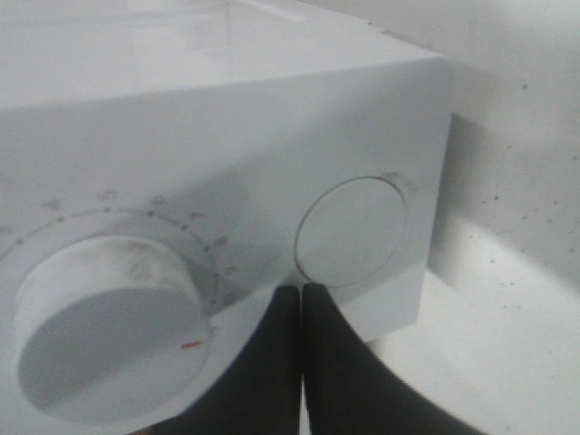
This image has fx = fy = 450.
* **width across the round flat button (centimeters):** 3
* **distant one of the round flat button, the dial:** round flat button
